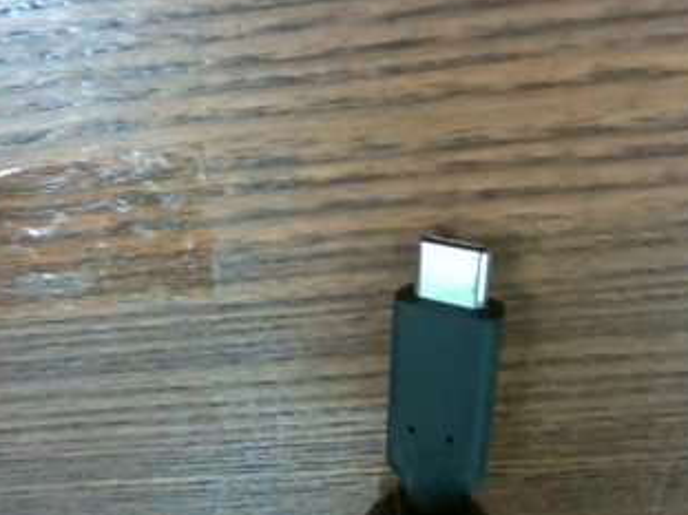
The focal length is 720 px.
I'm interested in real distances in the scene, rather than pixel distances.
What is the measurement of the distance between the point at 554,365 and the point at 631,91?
32 mm

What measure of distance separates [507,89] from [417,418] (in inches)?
1.52

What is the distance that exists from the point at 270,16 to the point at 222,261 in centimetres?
2.8

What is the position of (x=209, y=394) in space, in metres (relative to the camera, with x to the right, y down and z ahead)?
(-0.017, 0.017, 0.092)

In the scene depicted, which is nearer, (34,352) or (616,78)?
(616,78)

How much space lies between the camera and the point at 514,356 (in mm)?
83

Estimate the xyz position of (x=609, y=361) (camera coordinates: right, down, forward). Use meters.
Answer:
(0.031, 0.012, 0.081)

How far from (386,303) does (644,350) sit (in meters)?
0.031

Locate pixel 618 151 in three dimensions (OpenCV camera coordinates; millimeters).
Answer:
(29, -11, 73)

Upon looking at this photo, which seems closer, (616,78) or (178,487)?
(616,78)

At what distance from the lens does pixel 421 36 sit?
0.237 feet

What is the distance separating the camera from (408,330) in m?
0.081

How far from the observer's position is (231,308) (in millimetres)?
87

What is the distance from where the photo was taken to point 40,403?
0.320ft

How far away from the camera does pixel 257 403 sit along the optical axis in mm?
92

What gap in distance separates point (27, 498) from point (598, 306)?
8.2 centimetres

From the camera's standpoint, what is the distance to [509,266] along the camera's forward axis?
7.9cm

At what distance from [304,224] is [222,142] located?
0.012 m

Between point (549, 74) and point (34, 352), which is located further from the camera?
point (34, 352)

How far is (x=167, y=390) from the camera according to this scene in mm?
93

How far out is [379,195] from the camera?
0.079 meters
